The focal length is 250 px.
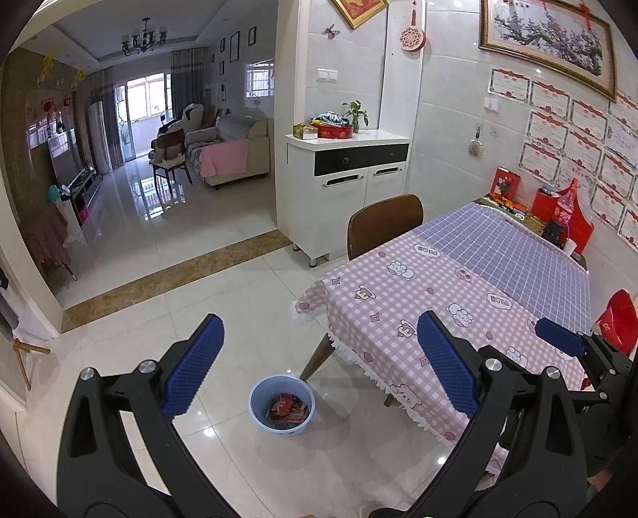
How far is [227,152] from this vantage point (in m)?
2.558

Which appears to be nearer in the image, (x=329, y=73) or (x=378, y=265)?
(x=378, y=265)

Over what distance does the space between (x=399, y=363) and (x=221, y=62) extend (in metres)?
5.158

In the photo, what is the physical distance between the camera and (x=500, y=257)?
2.484 ft

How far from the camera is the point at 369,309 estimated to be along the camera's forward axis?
1.847 ft

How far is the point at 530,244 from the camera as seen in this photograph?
0.848 metres

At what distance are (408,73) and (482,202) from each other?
1.119 meters

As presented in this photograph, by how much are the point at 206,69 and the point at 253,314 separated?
570.1 cm

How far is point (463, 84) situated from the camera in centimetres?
116.4

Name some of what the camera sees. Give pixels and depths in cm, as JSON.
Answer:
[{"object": "white floor tiles", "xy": [239, 303], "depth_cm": 144.3}, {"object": "light-blue plastic bin", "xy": [282, 405], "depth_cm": 86.9}, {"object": "pink checked tablecloth", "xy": [418, 303], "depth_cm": 58.3}]

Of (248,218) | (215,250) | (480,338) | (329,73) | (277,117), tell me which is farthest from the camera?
(248,218)

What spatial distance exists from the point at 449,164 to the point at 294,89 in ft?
3.822

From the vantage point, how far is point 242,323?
132.5cm

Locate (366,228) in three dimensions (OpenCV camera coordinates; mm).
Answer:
(149, -57, 794)

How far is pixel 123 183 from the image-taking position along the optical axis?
3103 mm

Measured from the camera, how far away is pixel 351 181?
152.9 cm

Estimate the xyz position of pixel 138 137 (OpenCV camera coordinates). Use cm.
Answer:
(-427.3, -254.2, 415.2)

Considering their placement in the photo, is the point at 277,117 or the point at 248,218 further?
the point at 248,218
